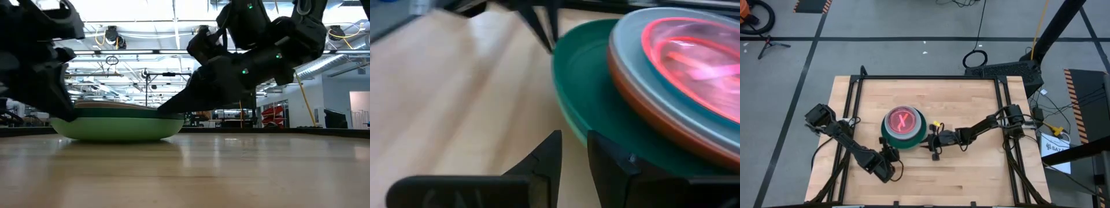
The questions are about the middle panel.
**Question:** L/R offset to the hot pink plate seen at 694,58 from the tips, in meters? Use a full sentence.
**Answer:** The arm's lateral step to align the jaws with the hot pink plate seen at 694,58 is 0.118 m to the right.

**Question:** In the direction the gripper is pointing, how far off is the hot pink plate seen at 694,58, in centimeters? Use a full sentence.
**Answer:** The approach-axis offset between the TCP and the hot pink plate seen at 694,58 is 8.1 cm.

